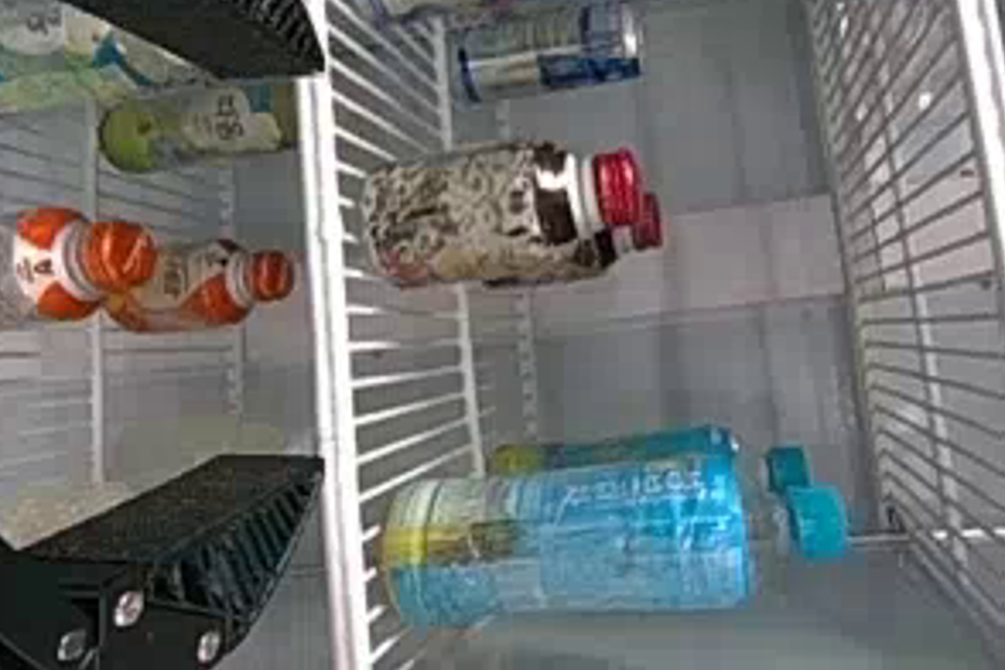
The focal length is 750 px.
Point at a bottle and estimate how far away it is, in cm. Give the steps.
Location: (52, 261)
Edge pixels: (51, 210), (67, 319)
Span in pixels = sqrt((67 - 51)^2 + (319 - 210)^2) = 110 px
Real span ≈ 5.9 cm
Distance = focal length * real span / span in pixels = 750 * 5.9 / 110 = 40.2 cm
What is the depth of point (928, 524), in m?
0.51
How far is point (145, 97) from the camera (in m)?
0.56
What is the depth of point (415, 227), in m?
0.34
